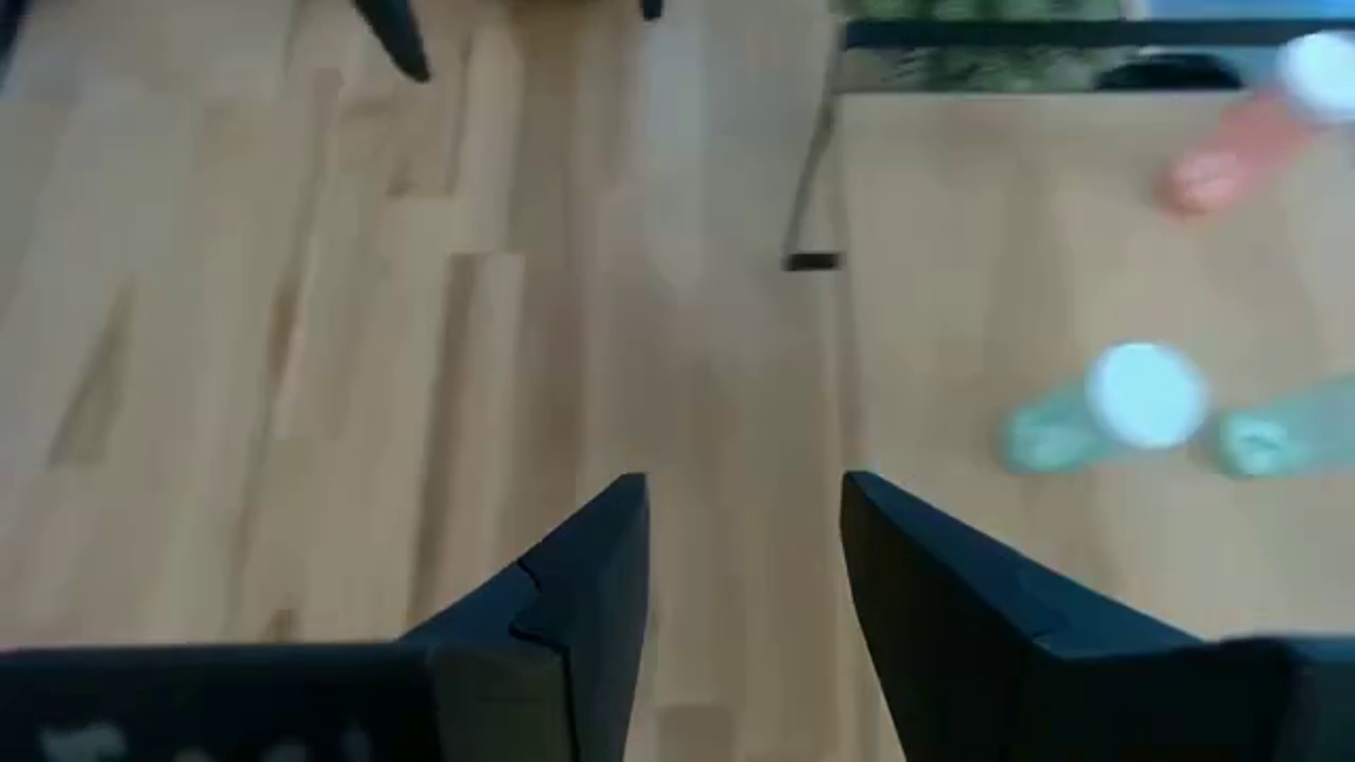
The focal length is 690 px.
Give me the depth of the pink-orange bottle at (1301, 106). No need to be exact. Answer: About 20 centimetres from the camera.
Give me the depth of the white cap at (1146, 384). No need to be exact. Answer: About 17 centimetres from the camera.
What would you say the width of the white cap at (1146, 384) is? No need to be exact. Answer: I'd say 3 centimetres.
